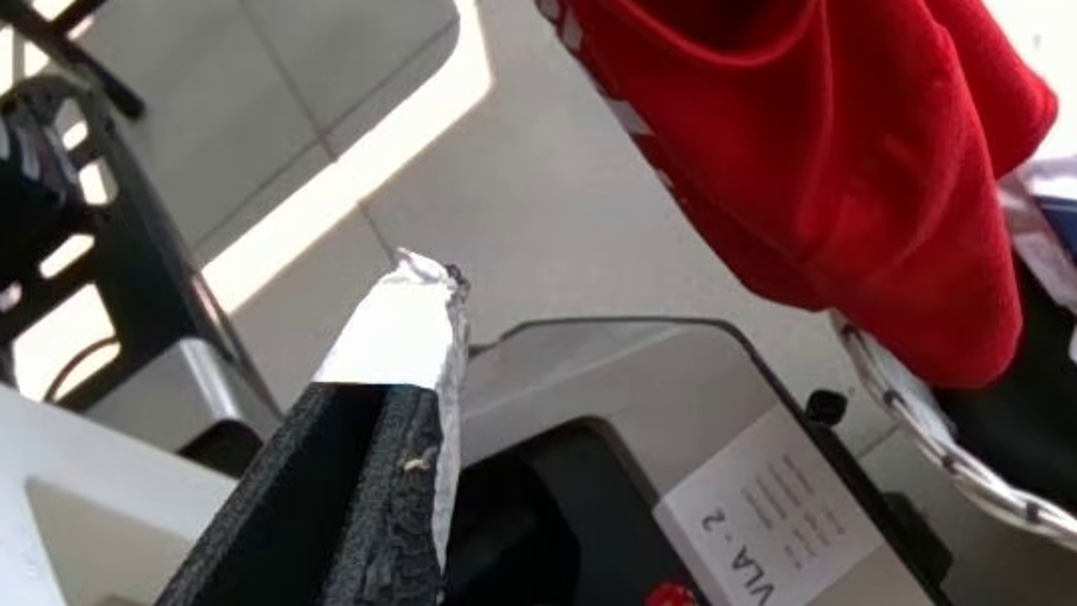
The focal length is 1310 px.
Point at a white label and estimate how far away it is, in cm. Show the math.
Pixel: (767, 525)
Opposite edges: (714, 456), (816, 597)
Size in the image = sqrt((816 - 714)^2 + (597 - 456)^2) = 174 px
Actual size: about 9.9 cm
Depth = focal length * actual size / size in the image = 1310 * 9.9 / 174 = 74.5 cm
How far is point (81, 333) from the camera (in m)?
0.679
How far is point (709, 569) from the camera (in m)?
0.729
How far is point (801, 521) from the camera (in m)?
0.718
